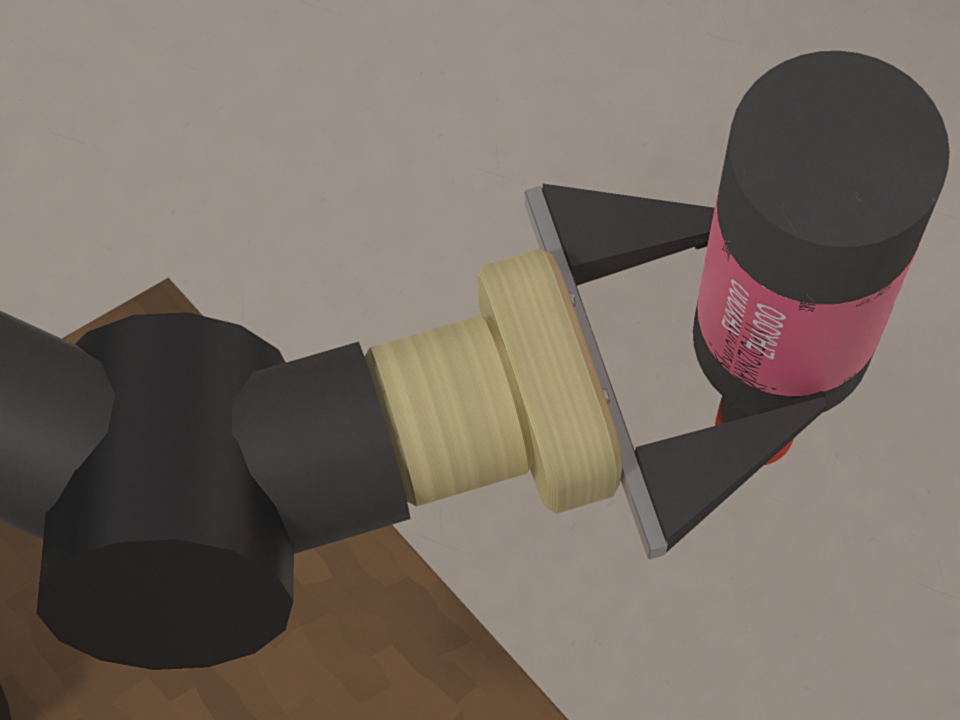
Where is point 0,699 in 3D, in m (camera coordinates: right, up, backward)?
(-0.199, -0.141, -0.879)

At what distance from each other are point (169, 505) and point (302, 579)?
334 millimetres

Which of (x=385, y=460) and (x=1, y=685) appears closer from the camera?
(x=385, y=460)

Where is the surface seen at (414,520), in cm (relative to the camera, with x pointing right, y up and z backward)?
(-6.2, -15.3, -202.0)

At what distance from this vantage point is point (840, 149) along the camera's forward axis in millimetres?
578

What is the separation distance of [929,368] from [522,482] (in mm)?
432

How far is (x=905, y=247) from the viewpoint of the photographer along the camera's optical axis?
58.5 centimetres

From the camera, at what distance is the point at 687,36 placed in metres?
2.41

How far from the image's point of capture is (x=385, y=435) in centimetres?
64.4

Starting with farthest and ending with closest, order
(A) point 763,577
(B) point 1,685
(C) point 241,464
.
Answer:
1. (A) point 763,577
2. (B) point 1,685
3. (C) point 241,464

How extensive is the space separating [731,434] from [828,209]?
0.374 feet

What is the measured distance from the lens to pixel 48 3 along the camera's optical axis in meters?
2.45

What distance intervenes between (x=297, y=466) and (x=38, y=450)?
0.255 feet

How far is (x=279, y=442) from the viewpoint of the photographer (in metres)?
0.64

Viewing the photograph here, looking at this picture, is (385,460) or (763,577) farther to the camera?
(763,577)

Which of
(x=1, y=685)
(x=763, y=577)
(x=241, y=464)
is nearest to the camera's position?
(x=241, y=464)

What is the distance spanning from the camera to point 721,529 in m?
2.01

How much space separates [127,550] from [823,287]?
0.702 ft

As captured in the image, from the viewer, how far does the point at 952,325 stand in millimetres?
2160

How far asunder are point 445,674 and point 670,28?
160.6 centimetres

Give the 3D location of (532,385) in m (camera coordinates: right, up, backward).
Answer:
(0.016, -0.008, -0.651)

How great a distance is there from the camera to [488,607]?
196.2 cm
